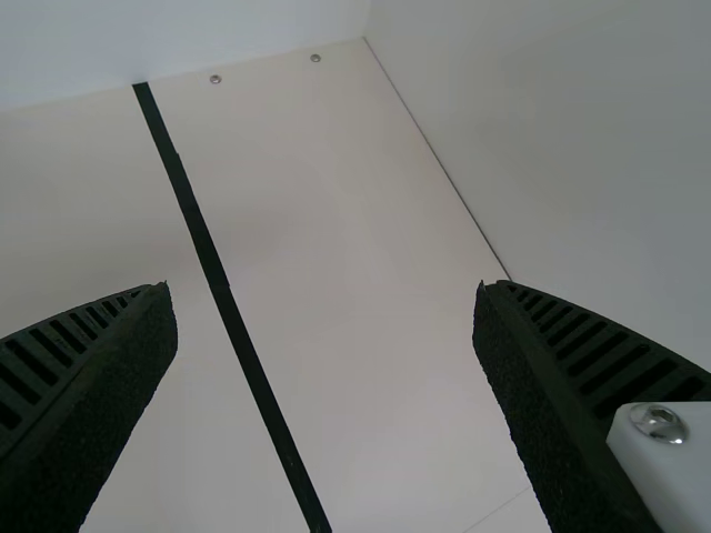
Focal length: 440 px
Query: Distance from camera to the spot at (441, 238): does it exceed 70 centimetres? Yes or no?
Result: no
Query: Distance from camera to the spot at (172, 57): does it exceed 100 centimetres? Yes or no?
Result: no
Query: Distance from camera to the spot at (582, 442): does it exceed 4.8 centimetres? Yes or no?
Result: yes
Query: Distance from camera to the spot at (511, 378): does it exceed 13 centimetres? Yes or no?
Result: no
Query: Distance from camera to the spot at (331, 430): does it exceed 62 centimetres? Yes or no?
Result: no
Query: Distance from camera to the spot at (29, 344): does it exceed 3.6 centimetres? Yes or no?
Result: yes
